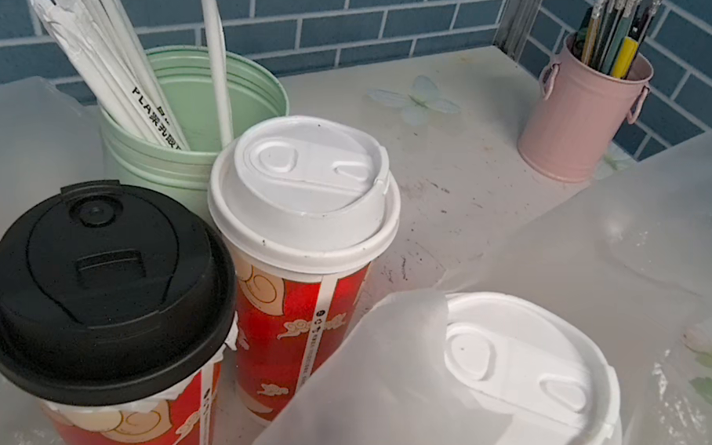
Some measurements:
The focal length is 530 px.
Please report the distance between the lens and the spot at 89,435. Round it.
approx. 19cm
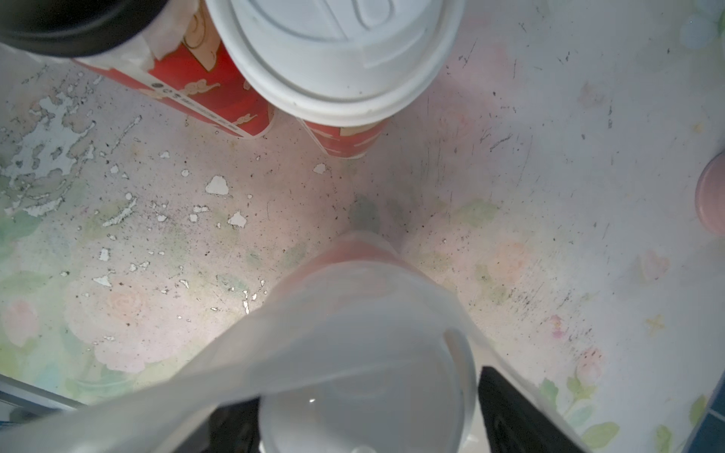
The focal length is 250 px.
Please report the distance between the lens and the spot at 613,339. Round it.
approx. 30cm
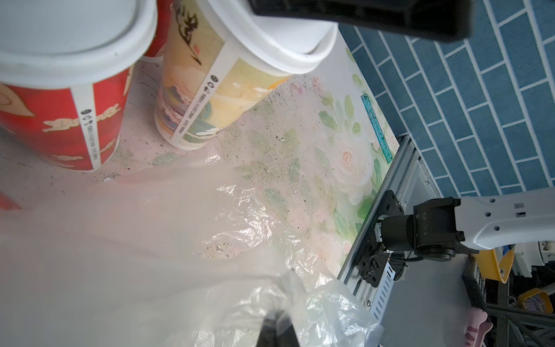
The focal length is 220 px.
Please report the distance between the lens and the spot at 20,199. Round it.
approx. 17cm
